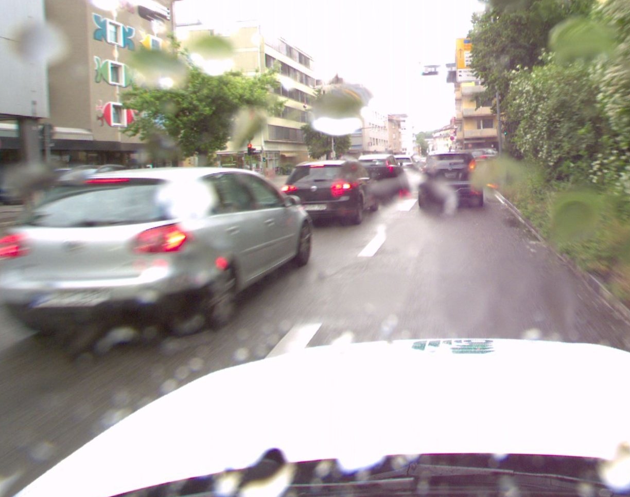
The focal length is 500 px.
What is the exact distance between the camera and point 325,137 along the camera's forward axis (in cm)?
7197

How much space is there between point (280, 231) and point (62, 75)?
1336 inches

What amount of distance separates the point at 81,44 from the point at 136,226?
34.8 m

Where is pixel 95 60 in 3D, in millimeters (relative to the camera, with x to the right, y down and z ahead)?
(-13621, -12163, 35125)

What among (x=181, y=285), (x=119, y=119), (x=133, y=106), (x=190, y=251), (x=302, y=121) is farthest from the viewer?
(x=302, y=121)

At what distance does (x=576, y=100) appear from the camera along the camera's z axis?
7630mm

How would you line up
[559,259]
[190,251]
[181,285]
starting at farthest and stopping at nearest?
1. [559,259]
2. [190,251]
3. [181,285]

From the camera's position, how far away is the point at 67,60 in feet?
114

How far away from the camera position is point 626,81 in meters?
4.48

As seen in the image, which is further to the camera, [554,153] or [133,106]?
[133,106]

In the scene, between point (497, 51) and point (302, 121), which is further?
point (302, 121)

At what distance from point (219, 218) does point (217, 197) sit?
478mm

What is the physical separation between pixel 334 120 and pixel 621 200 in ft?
230

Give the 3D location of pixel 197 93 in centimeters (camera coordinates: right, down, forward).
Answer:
(-629, -867, 2941)

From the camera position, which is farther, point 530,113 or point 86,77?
point 86,77

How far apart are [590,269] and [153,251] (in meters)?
4.45

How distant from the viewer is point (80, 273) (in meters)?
4.64

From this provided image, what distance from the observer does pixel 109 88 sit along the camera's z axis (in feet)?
120

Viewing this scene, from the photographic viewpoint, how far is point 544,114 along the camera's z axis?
9252 mm

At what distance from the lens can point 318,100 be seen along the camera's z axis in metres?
74.8

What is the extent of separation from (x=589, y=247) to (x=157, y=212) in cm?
487

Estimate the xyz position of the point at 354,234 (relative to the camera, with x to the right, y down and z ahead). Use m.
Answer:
(0.81, -0.28, 9.76)

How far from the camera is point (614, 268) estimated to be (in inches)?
202
